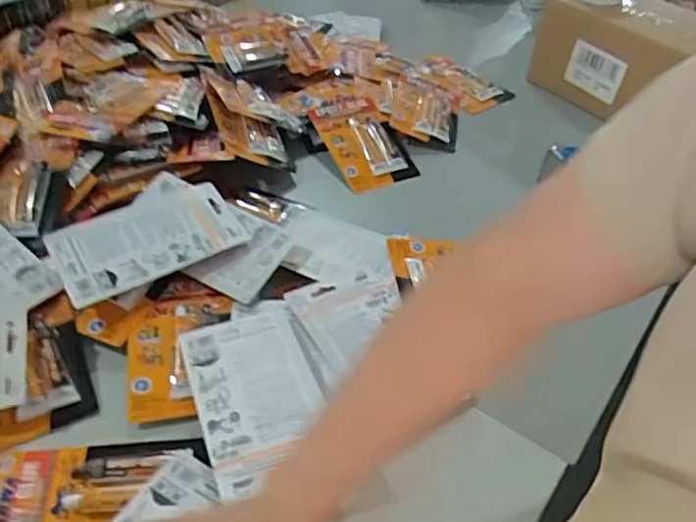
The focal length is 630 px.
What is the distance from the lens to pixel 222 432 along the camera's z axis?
538mm

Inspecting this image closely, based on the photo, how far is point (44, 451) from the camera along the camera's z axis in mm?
558

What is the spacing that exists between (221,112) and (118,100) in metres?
0.13

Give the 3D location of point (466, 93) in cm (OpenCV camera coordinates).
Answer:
(19.5, -27.6, 103.4)

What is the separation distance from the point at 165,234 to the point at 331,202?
0.23 m

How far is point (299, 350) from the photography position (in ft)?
2.04

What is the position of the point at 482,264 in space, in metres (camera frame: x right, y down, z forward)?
(0.079, 0.002, 0.367)

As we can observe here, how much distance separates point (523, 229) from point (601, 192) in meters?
0.06

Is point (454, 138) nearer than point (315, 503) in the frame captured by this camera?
No

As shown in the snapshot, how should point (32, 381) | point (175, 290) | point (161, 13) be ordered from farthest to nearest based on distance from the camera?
point (161, 13)
point (175, 290)
point (32, 381)

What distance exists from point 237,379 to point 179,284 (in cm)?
15.0

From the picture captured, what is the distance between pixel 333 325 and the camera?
0.65 meters

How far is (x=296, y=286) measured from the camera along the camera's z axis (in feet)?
2.29

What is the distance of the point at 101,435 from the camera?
0.57 metres

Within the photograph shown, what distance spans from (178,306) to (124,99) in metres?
0.34

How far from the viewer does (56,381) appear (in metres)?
0.59

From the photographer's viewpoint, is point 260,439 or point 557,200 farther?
point 260,439

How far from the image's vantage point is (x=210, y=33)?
3.328ft

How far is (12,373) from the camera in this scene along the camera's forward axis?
0.57 meters

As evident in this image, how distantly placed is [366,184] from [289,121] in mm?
151

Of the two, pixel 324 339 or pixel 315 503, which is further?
pixel 324 339

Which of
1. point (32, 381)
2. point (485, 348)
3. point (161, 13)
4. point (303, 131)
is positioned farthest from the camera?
point (161, 13)

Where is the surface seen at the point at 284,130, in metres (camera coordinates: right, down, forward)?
(-0.090, -0.185, 0.894)
